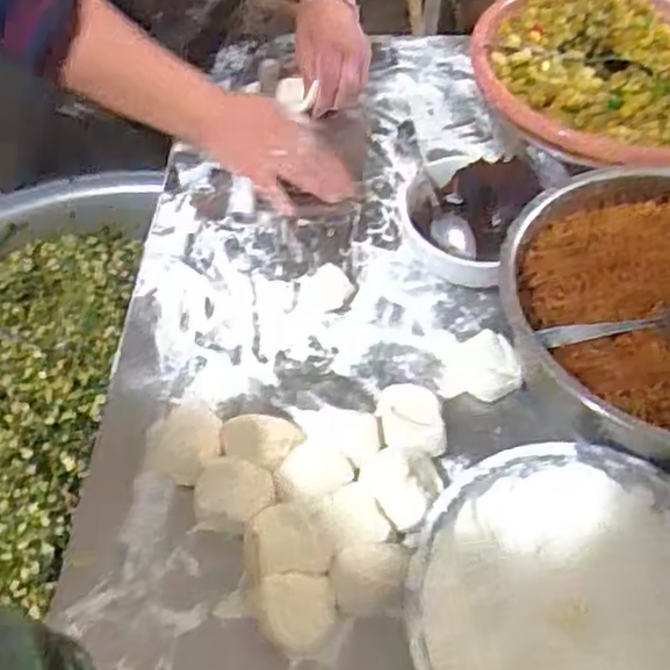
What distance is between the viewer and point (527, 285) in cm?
60.1

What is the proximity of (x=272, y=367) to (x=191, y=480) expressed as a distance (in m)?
0.122

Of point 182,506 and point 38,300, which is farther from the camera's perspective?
point 38,300

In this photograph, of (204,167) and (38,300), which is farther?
(38,300)

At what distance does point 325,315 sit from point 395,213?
0.482 ft

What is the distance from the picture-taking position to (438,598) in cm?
48.5

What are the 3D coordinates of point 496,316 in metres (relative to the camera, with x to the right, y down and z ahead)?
(0.137, -0.016, 0.668)

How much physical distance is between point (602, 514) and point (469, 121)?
475 mm

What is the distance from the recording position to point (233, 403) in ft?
2.071

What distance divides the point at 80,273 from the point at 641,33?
71.5 cm

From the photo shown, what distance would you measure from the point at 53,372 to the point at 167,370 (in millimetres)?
364

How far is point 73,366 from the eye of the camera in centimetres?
95.9

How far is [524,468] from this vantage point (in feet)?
1.731

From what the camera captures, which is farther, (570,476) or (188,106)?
(188,106)

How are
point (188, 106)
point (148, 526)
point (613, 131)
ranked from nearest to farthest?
point (148, 526) < point (613, 131) < point (188, 106)

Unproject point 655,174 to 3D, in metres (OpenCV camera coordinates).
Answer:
(0.261, -0.131, 0.638)

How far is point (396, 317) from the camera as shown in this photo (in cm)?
69.1

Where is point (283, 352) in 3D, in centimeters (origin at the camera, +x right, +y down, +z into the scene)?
(-4.3, 1.4, 66.0)

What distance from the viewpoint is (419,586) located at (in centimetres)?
47.2

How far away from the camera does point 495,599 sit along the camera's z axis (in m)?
0.498

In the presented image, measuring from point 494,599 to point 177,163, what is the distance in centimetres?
52.8

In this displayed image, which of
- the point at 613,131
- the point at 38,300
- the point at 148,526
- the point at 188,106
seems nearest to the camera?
the point at 148,526

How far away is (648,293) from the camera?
601 mm
